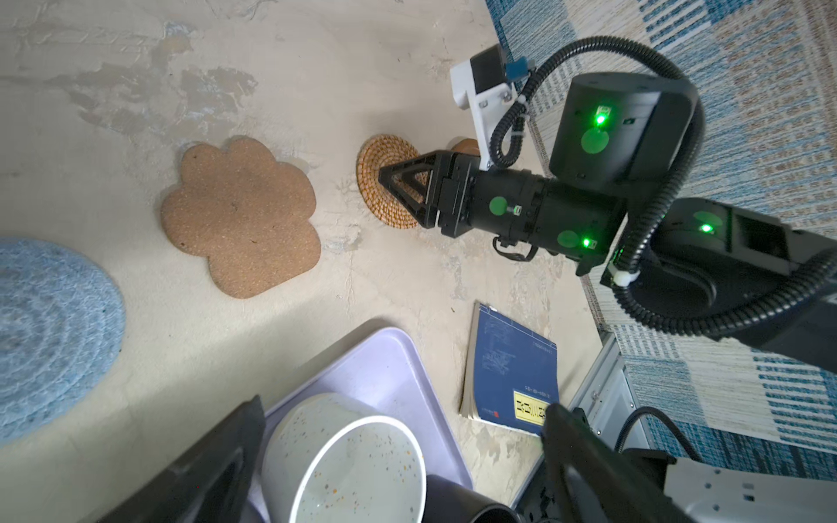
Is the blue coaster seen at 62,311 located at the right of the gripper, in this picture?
no
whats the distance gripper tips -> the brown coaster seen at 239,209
approx. 21.6 cm
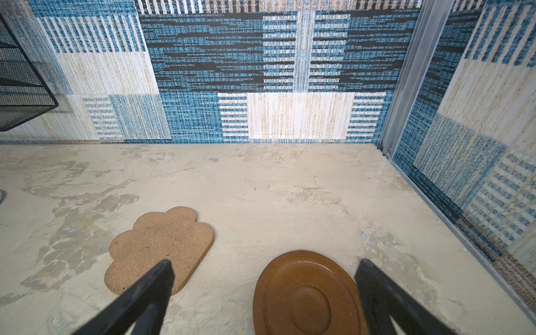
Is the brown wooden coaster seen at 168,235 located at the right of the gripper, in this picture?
no
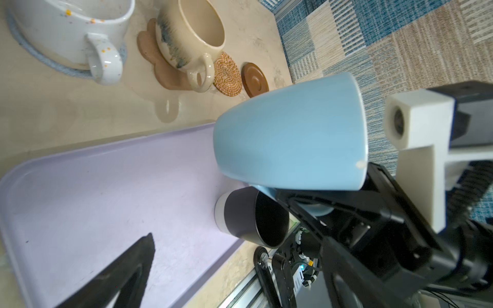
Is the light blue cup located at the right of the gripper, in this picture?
yes
